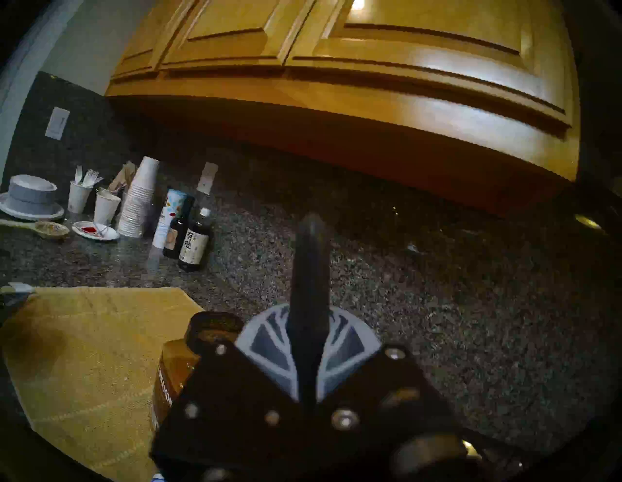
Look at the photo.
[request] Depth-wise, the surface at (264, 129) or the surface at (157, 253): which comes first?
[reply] The surface at (264, 129).
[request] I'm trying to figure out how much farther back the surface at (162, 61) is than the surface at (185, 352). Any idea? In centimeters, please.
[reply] Just about 32.0 centimeters.
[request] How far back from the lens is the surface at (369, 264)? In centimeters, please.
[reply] I'd estimate 56.8 centimeters.
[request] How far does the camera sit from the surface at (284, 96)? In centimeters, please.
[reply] I'd say 36.9 centimeters.
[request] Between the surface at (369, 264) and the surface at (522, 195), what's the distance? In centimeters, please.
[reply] Straight line: 33.8 centimeters.
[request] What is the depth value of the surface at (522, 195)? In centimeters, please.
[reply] Roughly 30.7 centimeters from the viewpoint.
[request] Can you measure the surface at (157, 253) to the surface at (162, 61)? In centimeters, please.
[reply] ~58.1 centimeters
